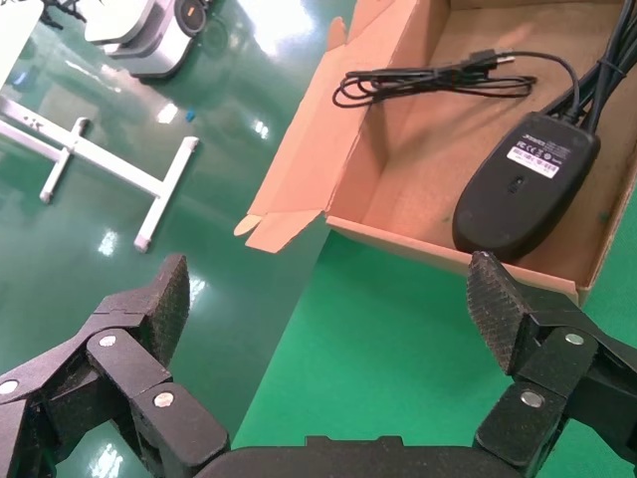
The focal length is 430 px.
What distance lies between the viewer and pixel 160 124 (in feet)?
6.493

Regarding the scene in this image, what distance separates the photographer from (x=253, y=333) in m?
1.360

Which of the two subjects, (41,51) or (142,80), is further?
(41,51)

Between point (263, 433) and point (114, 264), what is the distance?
1.621 metres

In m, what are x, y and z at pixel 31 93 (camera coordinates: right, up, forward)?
(-2.048, 1.040, 2.994)

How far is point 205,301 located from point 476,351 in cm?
131.3

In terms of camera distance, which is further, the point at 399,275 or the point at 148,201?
the point at 148,201

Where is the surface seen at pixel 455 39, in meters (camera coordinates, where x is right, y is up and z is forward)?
(0.120, 0.175, 0.385)

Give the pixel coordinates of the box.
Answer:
[316, 149]

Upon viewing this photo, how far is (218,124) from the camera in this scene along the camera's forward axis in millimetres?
1772

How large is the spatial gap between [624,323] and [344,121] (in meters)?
0.243

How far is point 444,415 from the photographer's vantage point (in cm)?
29.8

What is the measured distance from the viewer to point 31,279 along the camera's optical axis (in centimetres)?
210.4

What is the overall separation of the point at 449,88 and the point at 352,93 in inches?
3.10

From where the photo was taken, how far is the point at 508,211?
0.874 ft

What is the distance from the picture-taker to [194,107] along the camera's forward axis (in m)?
1.894

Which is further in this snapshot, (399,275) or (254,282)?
(254,282)

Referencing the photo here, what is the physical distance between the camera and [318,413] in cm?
34.5
